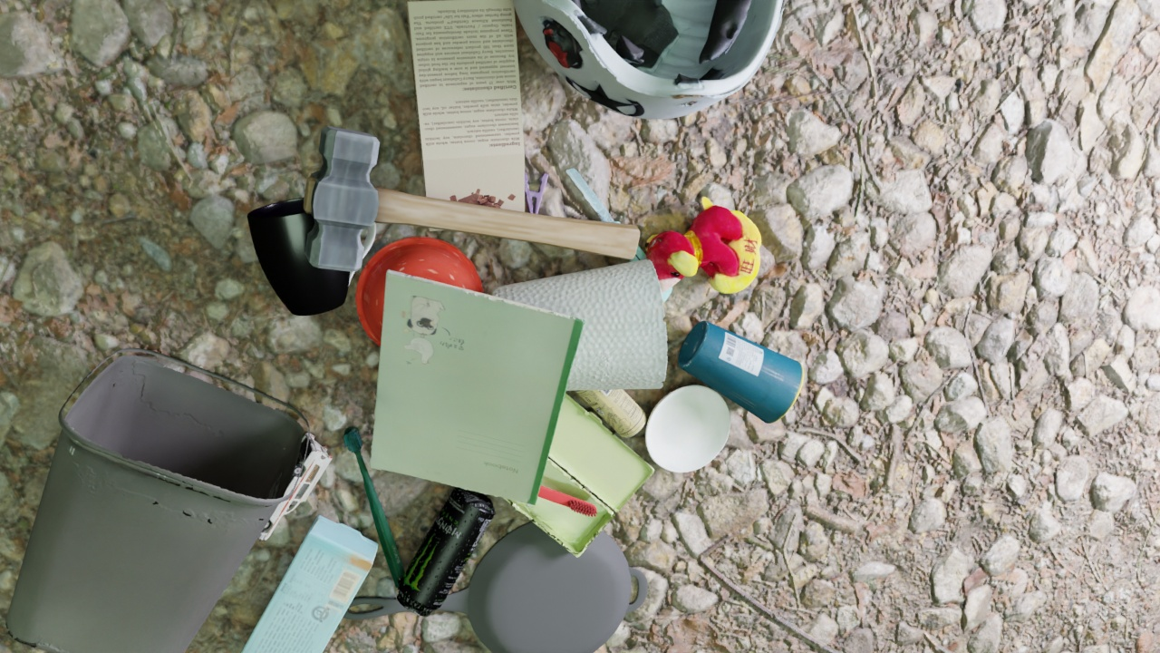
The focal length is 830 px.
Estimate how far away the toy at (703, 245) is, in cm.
88.0
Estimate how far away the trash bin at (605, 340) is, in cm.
84.1
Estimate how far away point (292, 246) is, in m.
0.757
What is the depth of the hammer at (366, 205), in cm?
78.0
